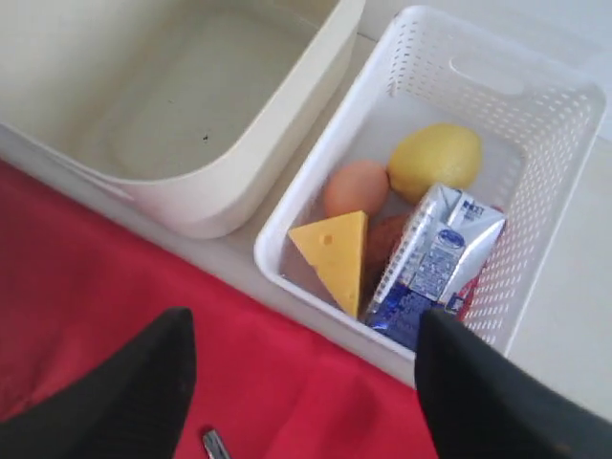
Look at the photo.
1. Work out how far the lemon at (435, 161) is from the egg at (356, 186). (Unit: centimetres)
Looks like 5.5 cm.
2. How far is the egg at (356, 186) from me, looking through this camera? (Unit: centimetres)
Around 32.8 cm.
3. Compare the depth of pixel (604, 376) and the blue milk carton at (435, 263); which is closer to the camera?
That's the blue milk carton at (435, 263).
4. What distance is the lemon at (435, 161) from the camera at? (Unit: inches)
Estimated at 12.4 in.
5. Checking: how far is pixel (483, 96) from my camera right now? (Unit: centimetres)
It's roughly 35.0 cm from the lens.
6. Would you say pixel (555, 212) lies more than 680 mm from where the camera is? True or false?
False
